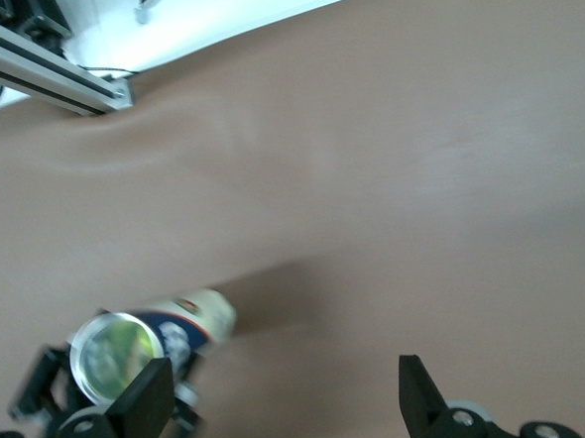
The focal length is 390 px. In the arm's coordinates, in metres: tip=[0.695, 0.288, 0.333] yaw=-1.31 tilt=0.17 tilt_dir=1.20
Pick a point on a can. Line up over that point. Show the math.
Can: at (114, 345)
Spot straight below the gripper: (335, 263)
Gap right in the picture ≈ -0.161 m
Gap up in the picture ≈ -0.039 m
Picture right, in the arm's axes = (cos(yaw), sin(yaw)) = (cos(-1.31), sin(-1.31)) = (0.258, -0.966)
Picture up, in the arm's axes = (-sin(yaw), cos(yaw)) = (0.966, 0.258)
Move = gap right × picture right + gap up × picture up = -0.161 × (0.258, -0.966) + (-0.039) × (0.966, 0.258) = (-0.079, 0.145) m
Goal = tip + move = (0.695, 0.288) + (-0.079, 0.145) = (0.616, 0.433) m
Length of the move = √((-0.079)² + 0.145²) = 0.165 m
Lined up already (within 0.02 m)? 0.165 ≥ 0.02, so no
